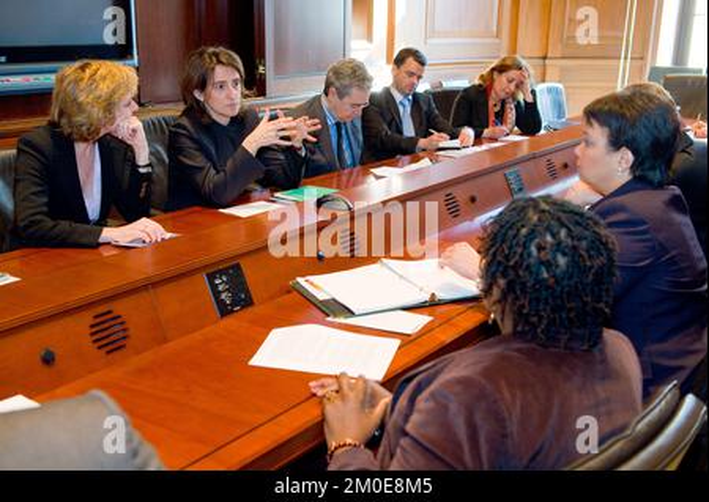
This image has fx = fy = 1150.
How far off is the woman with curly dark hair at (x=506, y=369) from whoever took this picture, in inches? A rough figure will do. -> It's about 96 in away.
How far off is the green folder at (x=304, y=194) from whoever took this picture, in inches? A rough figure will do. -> It's about 175 in away.
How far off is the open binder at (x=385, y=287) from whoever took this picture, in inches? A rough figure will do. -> It's about 135 in away.
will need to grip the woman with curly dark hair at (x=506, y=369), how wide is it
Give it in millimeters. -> My estimate is 515 mm.
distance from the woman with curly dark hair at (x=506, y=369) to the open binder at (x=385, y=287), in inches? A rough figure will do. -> Straight line: 41 in.
